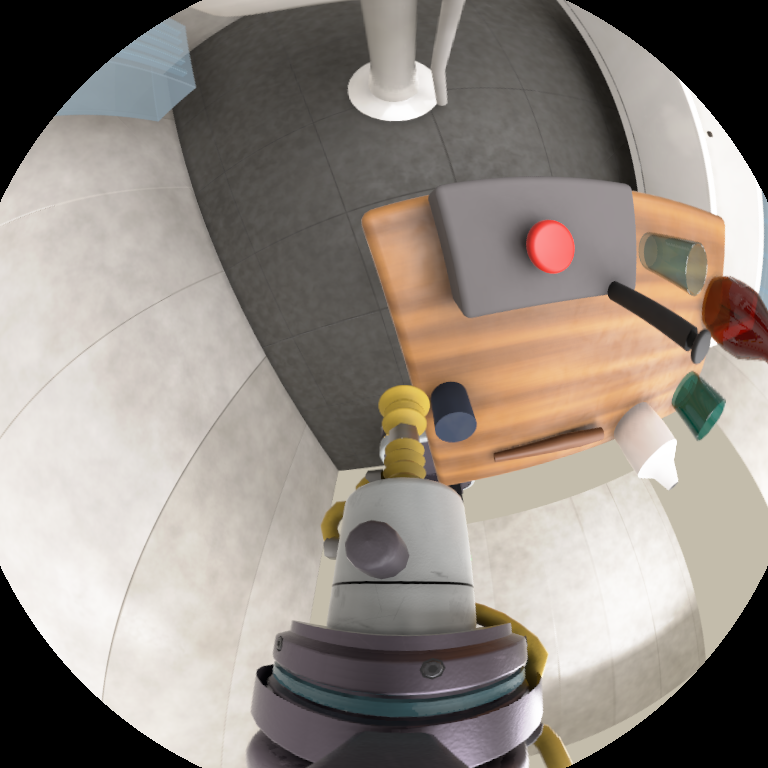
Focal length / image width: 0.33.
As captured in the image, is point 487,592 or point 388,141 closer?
point 388,141

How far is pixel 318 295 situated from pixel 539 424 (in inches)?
39.94

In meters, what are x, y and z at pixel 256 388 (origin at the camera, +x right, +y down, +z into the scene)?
(-0.615, 0.022, 1.132)

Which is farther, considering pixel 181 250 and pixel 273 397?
pixel 273 397

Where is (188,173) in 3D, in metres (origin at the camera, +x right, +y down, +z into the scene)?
(-0.941, -1.013, 0.666)

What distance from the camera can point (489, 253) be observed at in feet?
0.486

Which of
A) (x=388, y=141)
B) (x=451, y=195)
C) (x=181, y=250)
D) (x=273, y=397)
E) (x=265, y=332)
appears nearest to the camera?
(x=451, y=195)

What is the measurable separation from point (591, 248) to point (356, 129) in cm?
104.4

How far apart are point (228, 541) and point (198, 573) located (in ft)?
0.635

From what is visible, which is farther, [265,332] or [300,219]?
[265,332]

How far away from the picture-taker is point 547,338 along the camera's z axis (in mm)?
231

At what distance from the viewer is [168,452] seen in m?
0.596

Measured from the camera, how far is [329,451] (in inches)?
65.63

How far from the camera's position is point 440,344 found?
0.806 ft

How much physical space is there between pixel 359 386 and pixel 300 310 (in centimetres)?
49.3

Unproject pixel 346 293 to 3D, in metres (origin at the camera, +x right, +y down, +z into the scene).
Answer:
(-0.162, -0.391, 1.053)

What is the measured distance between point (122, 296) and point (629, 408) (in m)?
1.279

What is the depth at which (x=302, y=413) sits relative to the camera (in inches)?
58.16

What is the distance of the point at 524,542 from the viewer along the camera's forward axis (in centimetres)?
188.8

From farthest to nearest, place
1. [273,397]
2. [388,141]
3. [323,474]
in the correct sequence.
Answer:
1. [323,474]
2. [273,397]
3. [388,141]

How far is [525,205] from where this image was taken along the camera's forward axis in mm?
124

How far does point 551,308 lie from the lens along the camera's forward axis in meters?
0.212

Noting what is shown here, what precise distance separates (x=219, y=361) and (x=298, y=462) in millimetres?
711
